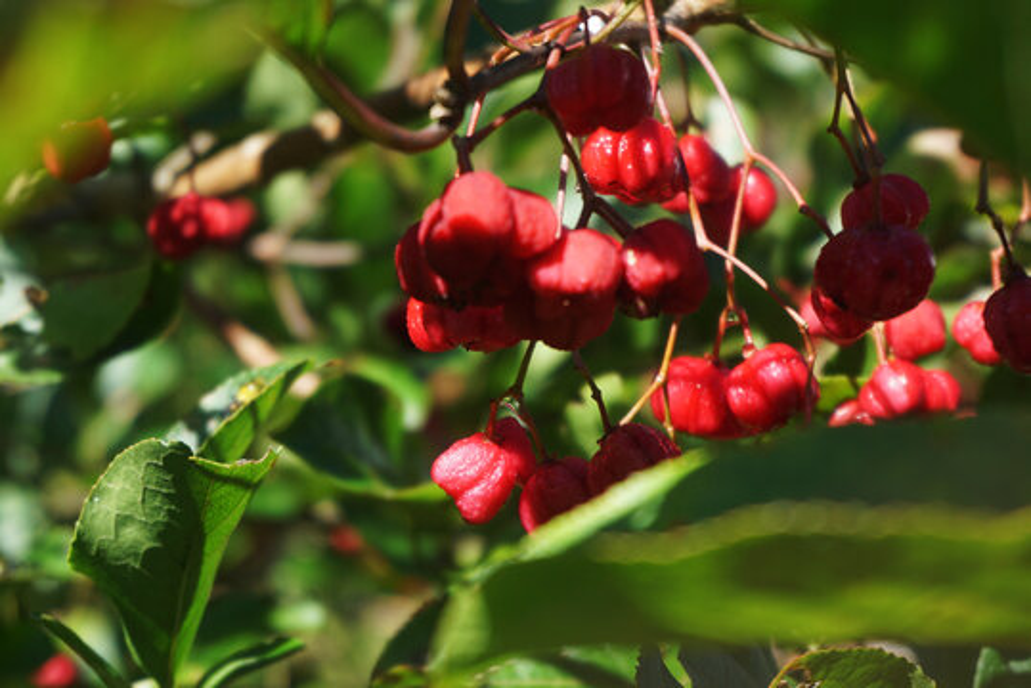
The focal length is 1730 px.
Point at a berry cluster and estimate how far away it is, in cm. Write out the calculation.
Position in the image: (197, 224)
Edge pixels: (148, 232), (253, 215)
Apparent size = sqrt((253 - 148)^2 + (232 - 215)^2) = 106 px
Actual size: about 1.6 cm
Depth = focal length * actual size / apparent size = 1730 * 1.6 / 106 = 26.1 cm
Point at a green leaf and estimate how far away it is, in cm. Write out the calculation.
Position in the image: (236, 411)
Edge pixels: (192, 446), (307, 362)
Apparent size = sqrt((307 - 192)^2 + (446 - 362)^2) = 142 px
Actual size: about 1.8 cm
Depth = focal length * actual size / apparent size = 1730 * 1.8 / 142 = 21.9 cm
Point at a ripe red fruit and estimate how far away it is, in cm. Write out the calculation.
Position in the image: (875, 270)
Edge pixels: (815, 272), (932, 268)
Apparent size = sqrt((932 - 815)^2 + (272 - 268)^2) = 117 px
Actual size: about 1.3 cm
Depth = focal length * actual size / apparent size = 1730 * 1.3 / 117 = 19.2 cm
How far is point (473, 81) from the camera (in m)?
0.191
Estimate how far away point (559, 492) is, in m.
0.200
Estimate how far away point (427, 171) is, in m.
0.337
